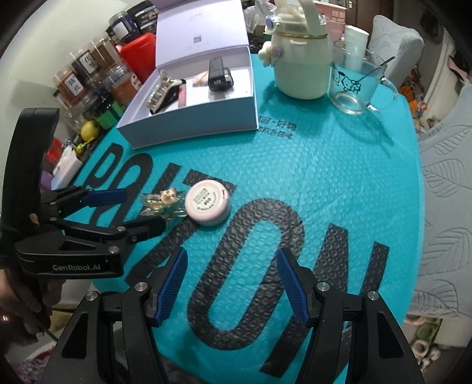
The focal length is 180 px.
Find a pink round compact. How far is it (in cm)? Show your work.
Pixel: (207, 200)
Endpoints: (207, 180), (207, 226)
Apparent size = 226 - 180 = 46 px
Actual size ≈ 5.0 cm
Depth = focal length · actual size / apparent size = 180 · 5.0 / 46 = 19.6 cm
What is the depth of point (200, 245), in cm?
19.2
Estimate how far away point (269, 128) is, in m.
0.24
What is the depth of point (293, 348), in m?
0.13
